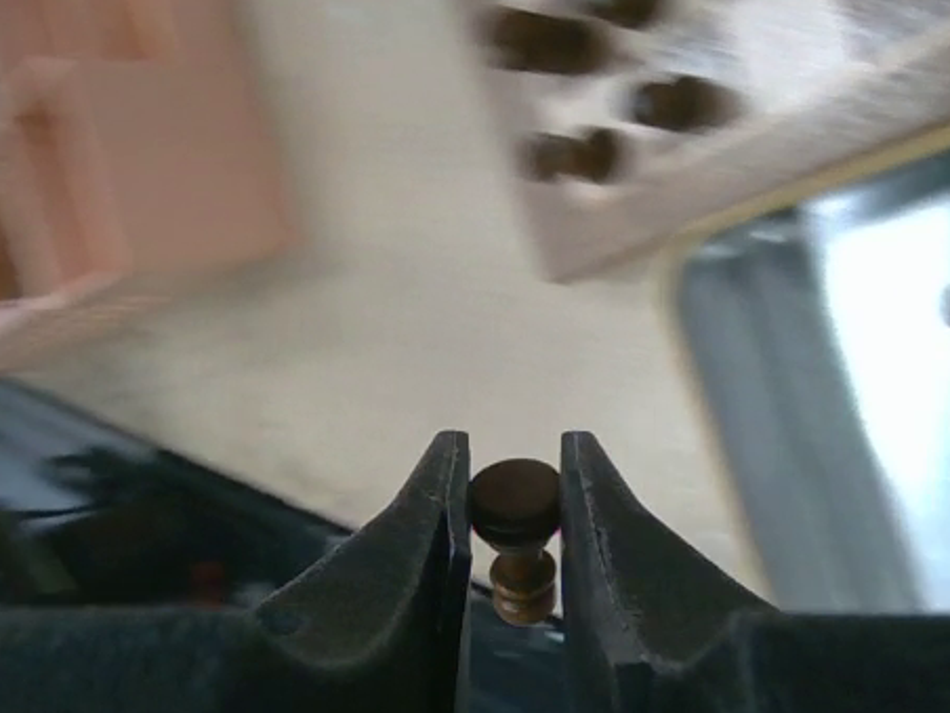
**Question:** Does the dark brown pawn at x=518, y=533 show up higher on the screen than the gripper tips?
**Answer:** No.

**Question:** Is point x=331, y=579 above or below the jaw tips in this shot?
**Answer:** In the shot, point x=331, y=579 is below the jaw tips.

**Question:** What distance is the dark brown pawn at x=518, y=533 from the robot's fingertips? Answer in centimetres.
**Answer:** The gap is 2.9 centimetres.

